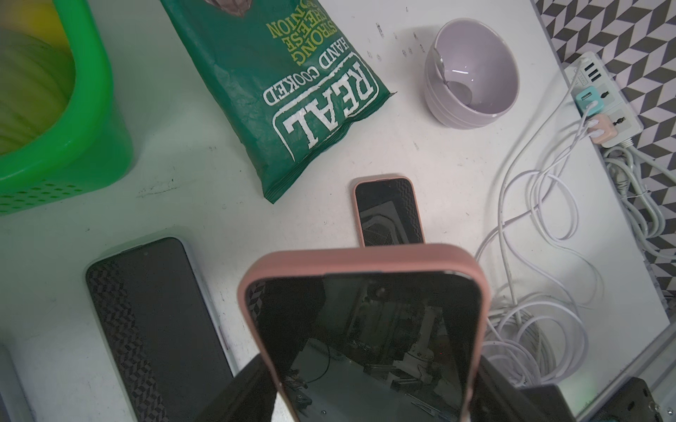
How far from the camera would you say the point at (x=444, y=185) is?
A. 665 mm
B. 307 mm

B

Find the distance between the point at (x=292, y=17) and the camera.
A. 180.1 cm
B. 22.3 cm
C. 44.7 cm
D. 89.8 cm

B

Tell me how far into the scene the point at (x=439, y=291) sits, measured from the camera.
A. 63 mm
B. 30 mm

A

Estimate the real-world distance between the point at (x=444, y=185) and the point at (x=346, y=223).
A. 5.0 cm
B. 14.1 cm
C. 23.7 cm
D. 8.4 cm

B

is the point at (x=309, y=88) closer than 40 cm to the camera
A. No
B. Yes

B

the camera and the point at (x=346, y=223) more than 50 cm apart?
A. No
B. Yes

A

